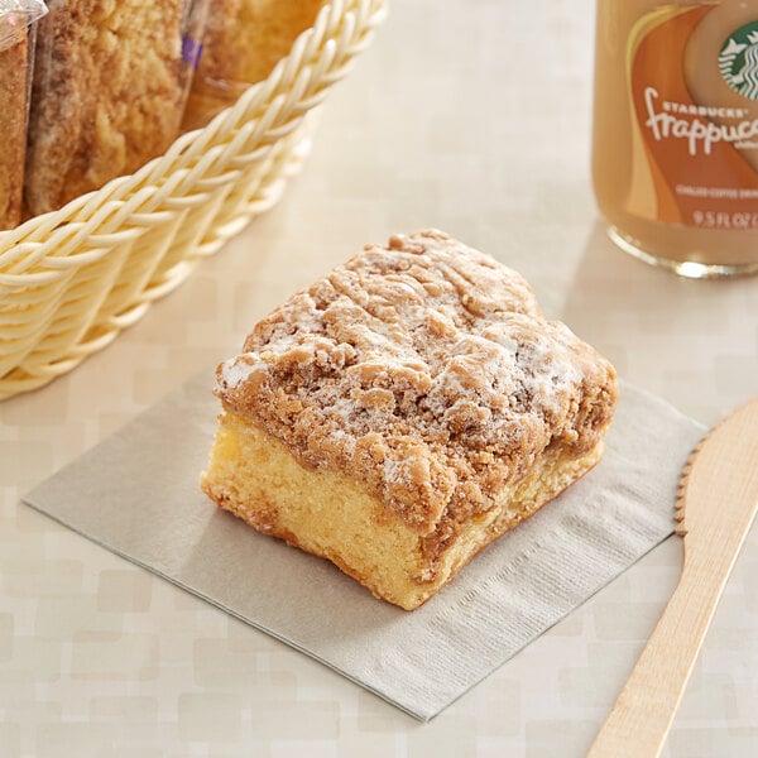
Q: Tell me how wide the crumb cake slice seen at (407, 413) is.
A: 8.4 cm wide.
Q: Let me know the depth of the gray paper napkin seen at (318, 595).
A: 53.5 cm from the camera.
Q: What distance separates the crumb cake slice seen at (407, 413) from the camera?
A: 52.5 cm from the camera.
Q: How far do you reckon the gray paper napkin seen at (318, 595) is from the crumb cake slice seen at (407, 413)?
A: It comes to 5.2 cm.
